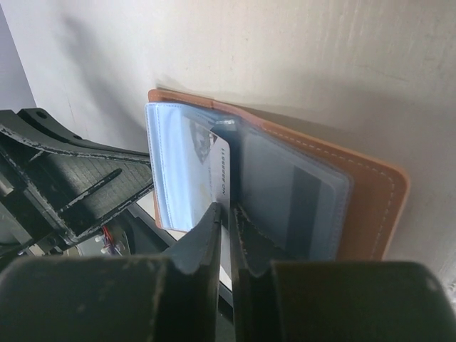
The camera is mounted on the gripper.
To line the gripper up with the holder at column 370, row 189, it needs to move 5.4 centimetres to the right.
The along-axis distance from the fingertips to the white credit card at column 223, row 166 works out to 1.2 centimetres.
